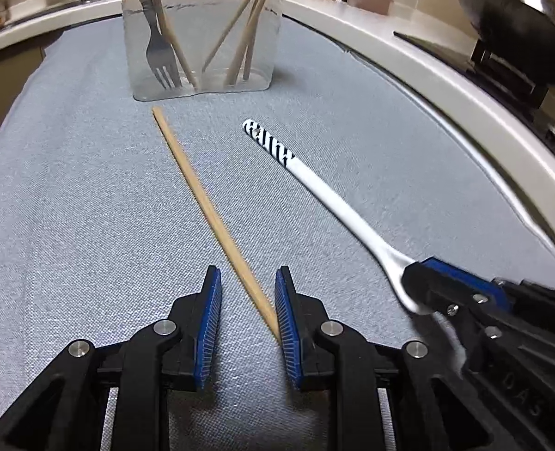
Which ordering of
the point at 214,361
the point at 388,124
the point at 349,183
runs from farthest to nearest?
the point at 388,124 > the point at 349,183 > the point at 214,361

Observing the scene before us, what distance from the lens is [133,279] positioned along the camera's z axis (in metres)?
0.123

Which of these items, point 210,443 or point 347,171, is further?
point 347,171

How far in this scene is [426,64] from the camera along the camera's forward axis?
0.277m

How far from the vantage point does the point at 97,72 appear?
0.256m

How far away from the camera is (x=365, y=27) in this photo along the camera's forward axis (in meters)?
0.372

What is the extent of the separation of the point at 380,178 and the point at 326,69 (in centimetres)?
20.5

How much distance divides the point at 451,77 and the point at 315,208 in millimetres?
282

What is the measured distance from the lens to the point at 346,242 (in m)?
0.159

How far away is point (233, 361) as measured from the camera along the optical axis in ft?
0.362

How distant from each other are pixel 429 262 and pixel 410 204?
63mm

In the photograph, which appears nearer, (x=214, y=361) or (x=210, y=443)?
(x=210, y=443)

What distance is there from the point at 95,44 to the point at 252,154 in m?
0.390

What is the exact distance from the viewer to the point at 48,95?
218 millimetres

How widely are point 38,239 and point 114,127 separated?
116mm

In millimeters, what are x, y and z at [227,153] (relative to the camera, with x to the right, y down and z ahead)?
(-35, -50, 190)

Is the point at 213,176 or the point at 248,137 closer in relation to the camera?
the point at 213,176

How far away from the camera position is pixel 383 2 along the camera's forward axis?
0.617 m

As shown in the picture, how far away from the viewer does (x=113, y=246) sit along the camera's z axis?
13.2 centimetres

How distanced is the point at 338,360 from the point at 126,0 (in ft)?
0.866

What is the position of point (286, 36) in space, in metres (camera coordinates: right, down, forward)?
(0.023, -0.311, 0.397)

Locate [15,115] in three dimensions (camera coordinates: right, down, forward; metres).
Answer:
(-0.283, -0.115, 0.191)

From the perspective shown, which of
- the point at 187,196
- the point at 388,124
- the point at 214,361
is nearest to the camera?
the point at 214,361
